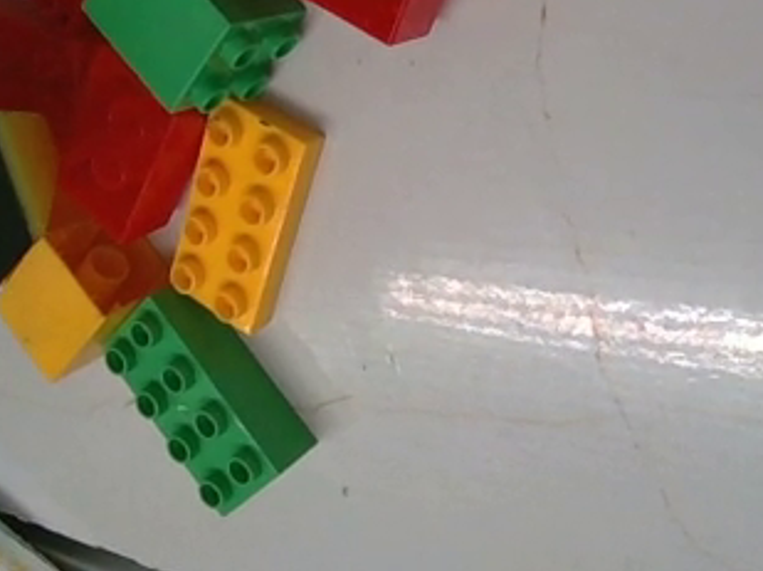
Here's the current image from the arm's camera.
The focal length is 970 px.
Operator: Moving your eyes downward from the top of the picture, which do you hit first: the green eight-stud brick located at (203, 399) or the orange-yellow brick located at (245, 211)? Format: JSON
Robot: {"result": "the orange-yellow brick"}
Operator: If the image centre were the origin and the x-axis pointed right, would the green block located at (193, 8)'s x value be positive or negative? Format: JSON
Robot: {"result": "negative"}
